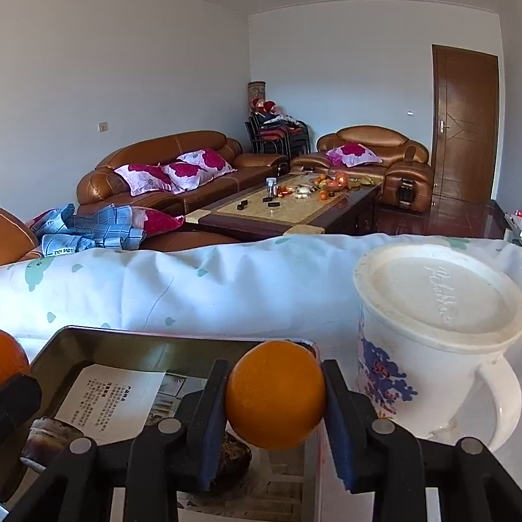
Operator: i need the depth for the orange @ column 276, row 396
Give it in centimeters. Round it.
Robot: around 9 centimeters
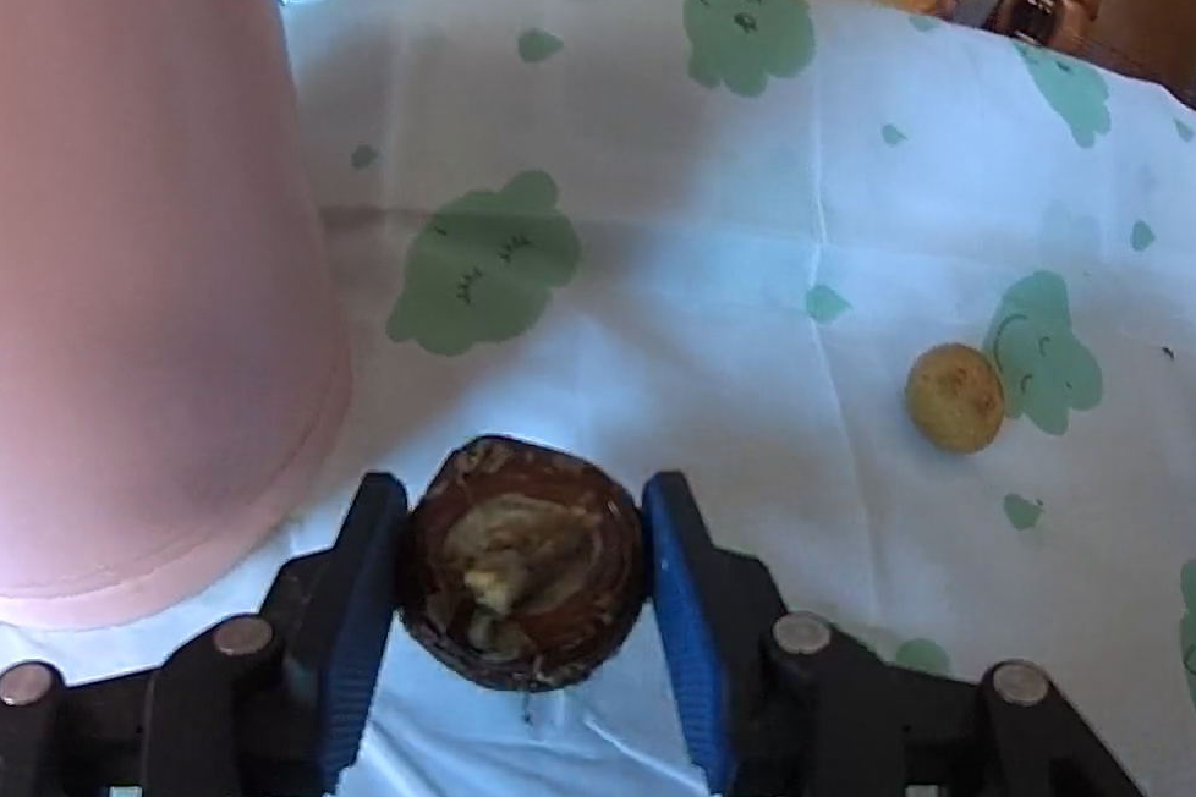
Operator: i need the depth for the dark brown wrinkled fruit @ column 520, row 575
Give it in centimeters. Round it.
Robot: around 10 centimeters
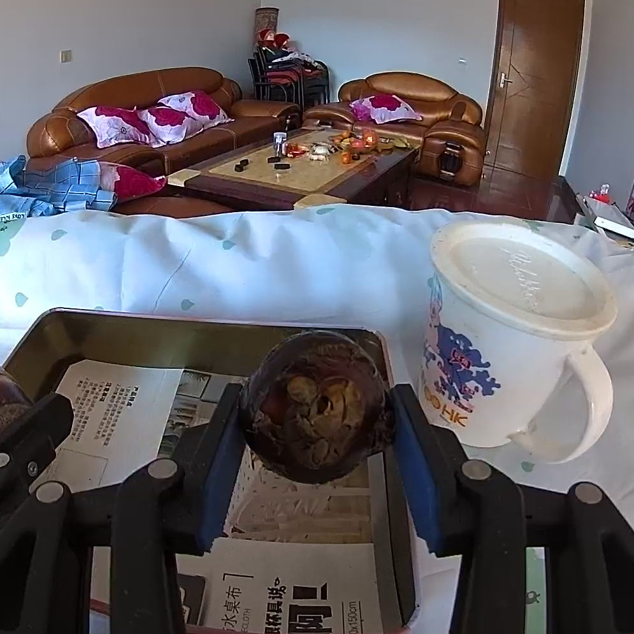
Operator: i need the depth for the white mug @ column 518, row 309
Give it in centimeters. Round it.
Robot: around 14 centimeters
